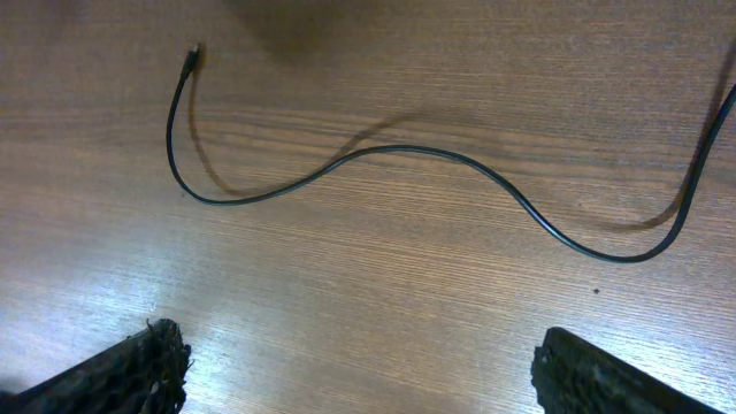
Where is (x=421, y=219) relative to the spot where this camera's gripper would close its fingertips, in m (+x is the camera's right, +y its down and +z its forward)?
(0.044, -0.025, 0.195)

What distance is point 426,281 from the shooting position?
292 mm

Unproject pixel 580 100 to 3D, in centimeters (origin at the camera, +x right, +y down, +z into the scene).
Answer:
(14.8, -7.2, 25.4)

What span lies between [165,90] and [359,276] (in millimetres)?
253

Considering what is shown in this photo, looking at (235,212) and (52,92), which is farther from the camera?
(52,92)

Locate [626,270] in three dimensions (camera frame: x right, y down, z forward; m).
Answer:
(0.178, 0.044, 0.253)

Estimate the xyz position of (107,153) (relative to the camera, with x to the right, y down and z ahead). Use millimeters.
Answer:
(-261, -53, 376)

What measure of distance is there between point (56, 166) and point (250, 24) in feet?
0.879

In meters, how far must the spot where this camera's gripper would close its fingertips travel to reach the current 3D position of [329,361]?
0.248

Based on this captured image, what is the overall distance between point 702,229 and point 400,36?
0.244 meters

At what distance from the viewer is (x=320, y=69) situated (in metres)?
0.306

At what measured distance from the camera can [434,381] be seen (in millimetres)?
295

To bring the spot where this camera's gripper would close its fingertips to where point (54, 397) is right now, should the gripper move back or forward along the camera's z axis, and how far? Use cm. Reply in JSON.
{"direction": "back", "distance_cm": 3.7}

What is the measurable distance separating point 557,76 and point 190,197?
32.2 cm

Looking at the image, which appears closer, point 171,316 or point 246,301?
point 246,301

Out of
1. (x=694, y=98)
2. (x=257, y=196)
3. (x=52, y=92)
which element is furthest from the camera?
(x=52, y=92)

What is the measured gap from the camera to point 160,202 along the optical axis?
360 mm

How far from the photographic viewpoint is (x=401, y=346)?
30.1 cm

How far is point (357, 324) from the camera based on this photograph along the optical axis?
1.019ft

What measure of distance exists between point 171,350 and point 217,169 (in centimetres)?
27.4

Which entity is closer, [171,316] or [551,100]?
[551,100]

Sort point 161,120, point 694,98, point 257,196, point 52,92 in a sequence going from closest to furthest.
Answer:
point 694,98
point 257,196
point 161,120
point 52,92

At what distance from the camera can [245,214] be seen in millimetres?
334

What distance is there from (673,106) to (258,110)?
1.001 feet

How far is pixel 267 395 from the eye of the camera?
34.0 cm

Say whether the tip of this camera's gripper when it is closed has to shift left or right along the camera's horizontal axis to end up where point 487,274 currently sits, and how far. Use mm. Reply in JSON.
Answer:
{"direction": "right", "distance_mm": 92}

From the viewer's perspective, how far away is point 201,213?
34.7 centimetres
